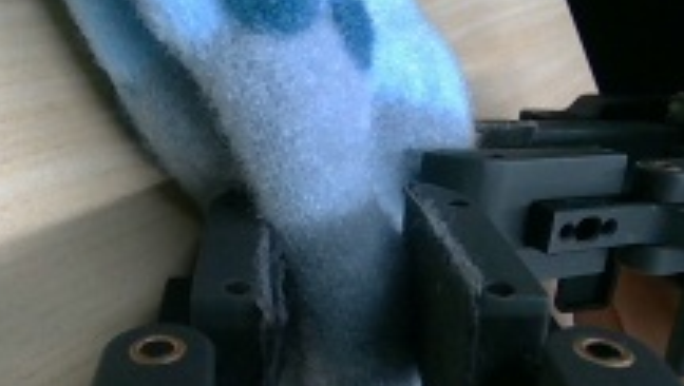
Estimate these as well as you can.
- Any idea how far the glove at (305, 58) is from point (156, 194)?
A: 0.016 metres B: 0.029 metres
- B
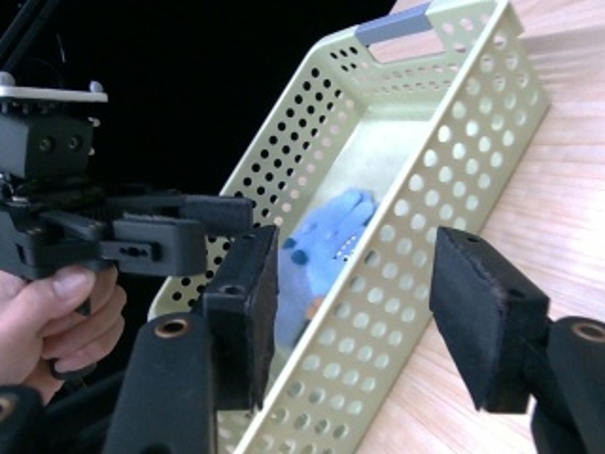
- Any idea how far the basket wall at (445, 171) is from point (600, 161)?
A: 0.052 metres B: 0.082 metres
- B
